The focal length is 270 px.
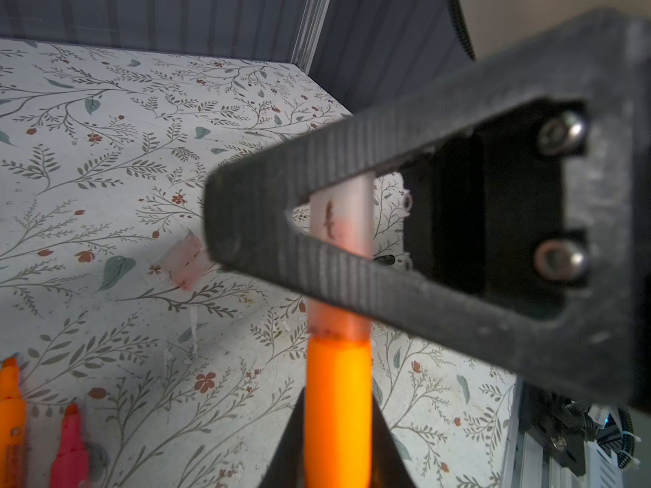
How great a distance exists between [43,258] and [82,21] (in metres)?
0.41

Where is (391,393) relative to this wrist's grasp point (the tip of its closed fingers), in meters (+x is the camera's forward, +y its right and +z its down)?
(0.157, 0.058, 0.080)

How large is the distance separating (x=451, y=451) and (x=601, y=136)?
0.28 m

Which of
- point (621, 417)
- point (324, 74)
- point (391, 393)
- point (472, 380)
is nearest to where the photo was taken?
point (391, 393)

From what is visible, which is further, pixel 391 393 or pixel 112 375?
pixel 391 393

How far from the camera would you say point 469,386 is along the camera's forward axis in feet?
0.95

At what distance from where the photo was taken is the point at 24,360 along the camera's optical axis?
175 mm

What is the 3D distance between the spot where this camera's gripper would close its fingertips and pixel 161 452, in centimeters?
14.8

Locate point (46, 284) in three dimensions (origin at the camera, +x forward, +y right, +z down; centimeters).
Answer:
(20.4, -20.1, 2.7)

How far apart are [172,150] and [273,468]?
36.2 centimetres

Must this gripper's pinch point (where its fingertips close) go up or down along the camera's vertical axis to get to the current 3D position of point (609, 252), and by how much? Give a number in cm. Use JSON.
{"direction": "up", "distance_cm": 4.9}

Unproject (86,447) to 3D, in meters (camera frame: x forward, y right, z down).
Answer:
(0.163, -0.138, 0.110)

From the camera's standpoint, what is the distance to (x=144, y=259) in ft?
0.80

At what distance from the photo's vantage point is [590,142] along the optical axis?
4.4cm

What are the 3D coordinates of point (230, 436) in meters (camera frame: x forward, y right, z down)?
(0.190, -0.065, 0.123)

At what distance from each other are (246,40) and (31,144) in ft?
1.61

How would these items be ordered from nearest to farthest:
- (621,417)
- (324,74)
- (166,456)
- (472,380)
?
(166,456)
(472,380)
(621,417)
(324,74)

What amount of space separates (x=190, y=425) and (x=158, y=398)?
2.8 centimetres

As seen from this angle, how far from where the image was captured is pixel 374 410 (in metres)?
0.08

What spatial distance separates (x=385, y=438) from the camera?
6.9 cm

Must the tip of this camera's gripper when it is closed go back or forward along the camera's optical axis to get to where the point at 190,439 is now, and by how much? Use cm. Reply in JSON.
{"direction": "forward", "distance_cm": 8.6}

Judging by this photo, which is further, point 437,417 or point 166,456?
point 437,417

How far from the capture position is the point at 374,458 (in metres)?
0.06

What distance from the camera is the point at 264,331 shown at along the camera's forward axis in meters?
0.24

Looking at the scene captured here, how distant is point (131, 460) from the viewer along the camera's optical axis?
0.17 m

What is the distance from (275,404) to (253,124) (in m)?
0.39

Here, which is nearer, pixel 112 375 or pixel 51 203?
pixel 112 375
